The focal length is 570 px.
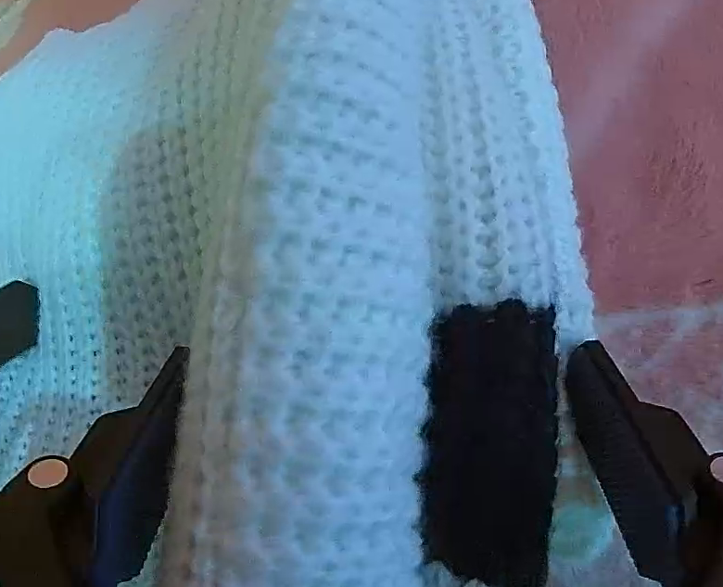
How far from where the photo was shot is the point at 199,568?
3.00 inches

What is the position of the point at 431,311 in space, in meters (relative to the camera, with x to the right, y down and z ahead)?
(0.012, 0.003, 0.097)

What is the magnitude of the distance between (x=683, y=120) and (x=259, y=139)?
0.322ft

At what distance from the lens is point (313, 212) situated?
3.38 inches

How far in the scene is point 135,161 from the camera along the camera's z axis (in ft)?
0.434

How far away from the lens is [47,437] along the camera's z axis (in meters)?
0.132

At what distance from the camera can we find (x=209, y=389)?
0.084m

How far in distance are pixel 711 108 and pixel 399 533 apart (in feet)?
0.375

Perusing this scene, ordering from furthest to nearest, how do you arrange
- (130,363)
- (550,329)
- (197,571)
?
1. (130,363)
2. (550,329)
3. (197,571)

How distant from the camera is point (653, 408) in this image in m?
0.084

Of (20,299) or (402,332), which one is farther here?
(20,299)

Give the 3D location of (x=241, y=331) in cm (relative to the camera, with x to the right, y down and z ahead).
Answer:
(-1.8, 0.6, 8.3)

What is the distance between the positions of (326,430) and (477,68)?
0.076 meters

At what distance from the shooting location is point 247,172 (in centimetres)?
8.7

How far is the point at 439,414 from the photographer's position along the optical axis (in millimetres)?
93

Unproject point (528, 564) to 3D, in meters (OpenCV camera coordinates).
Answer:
(0.027, 0.047, 0.087)

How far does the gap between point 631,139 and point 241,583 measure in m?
0.122

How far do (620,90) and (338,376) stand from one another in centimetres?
10.2

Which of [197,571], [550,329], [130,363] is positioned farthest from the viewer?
[130,363]

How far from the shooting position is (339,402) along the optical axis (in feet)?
0.269

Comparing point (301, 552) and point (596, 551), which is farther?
point (596, 551)

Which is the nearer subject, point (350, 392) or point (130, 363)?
point (350, 392)
